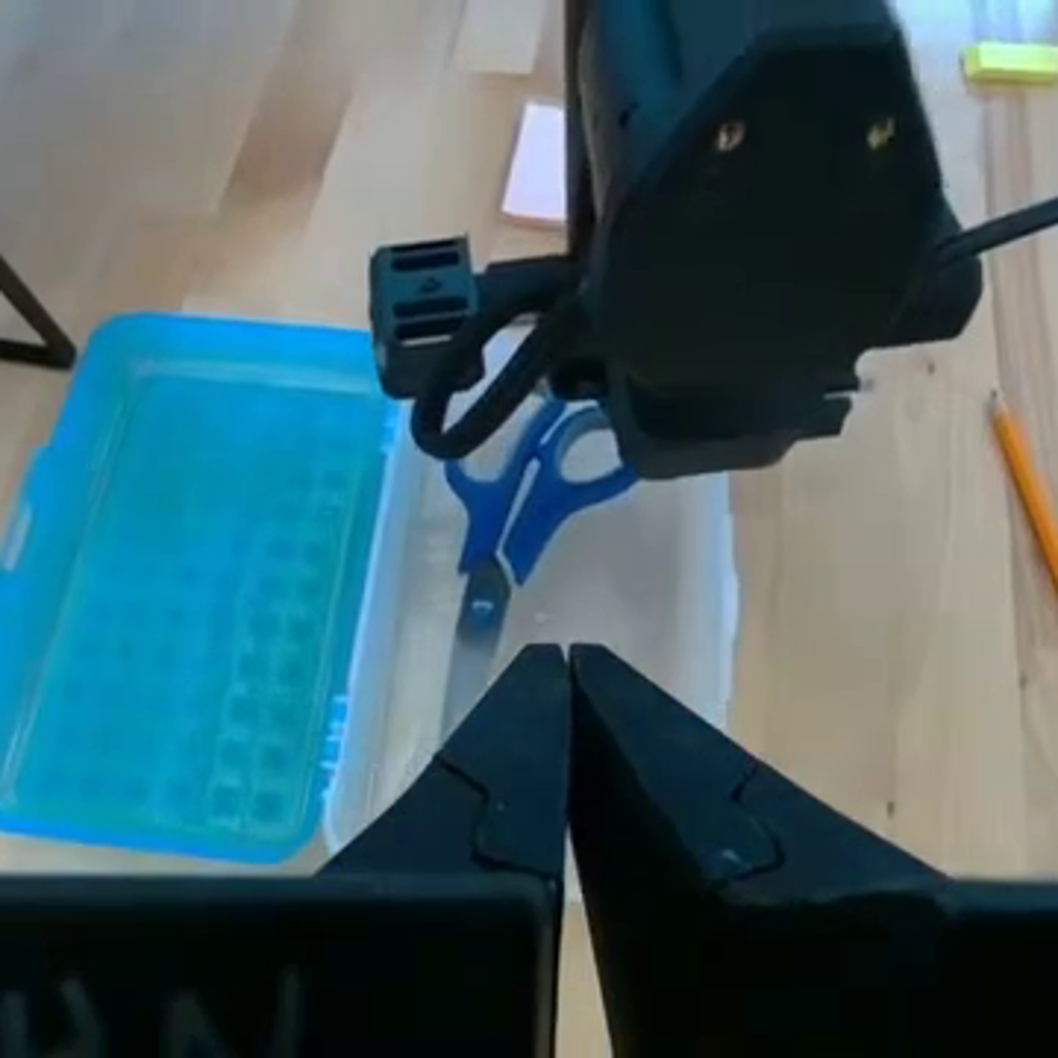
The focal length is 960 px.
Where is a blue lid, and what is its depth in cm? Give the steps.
Location: (148, 724)
Edge pixels: (124, 846), (216, 322)
Size in pixels = √((216 - 124)² + (846 - 322)²) = 532 px
Physical size ≈ 21.3 cm
Distance = focal length × physical size / size in pixels = 960 × 21.3 / 532 = 38.4 cm
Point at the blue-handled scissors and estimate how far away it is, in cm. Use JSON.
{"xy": [512, 518], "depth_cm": 38.1}
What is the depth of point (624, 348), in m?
0.185
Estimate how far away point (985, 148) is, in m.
0.486
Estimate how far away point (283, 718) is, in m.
0.361
